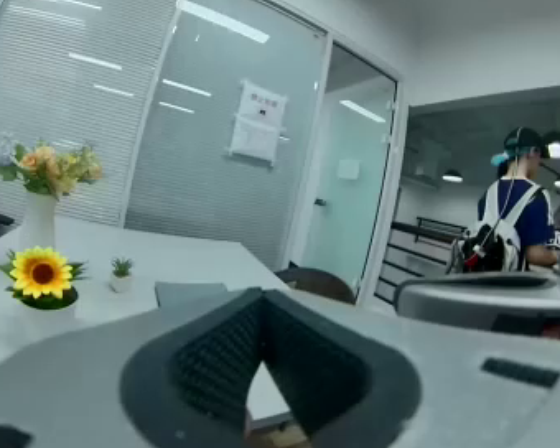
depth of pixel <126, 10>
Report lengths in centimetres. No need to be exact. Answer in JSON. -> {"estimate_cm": 90}
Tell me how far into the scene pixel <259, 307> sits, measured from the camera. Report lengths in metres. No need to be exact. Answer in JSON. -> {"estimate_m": 0.12}
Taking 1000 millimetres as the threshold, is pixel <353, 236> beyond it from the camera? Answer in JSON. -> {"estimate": true}
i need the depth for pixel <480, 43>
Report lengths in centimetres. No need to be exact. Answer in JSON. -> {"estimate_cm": 149}
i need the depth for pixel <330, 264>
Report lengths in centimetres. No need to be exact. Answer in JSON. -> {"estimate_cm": 264}
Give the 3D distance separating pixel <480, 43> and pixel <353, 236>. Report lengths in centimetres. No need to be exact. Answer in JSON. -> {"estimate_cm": 219}
